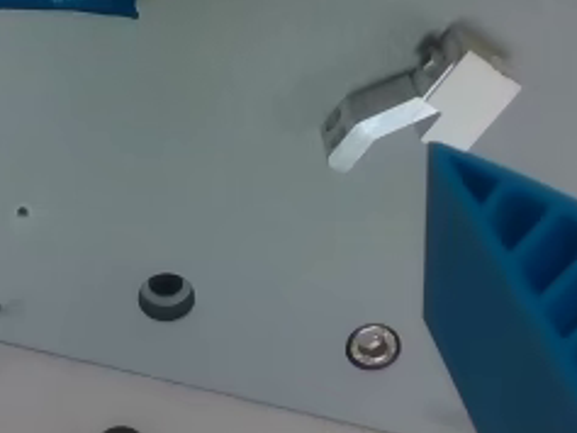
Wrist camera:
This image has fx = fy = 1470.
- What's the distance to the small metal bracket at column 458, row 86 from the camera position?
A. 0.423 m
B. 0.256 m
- A
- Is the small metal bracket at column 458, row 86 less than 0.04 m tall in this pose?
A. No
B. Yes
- B
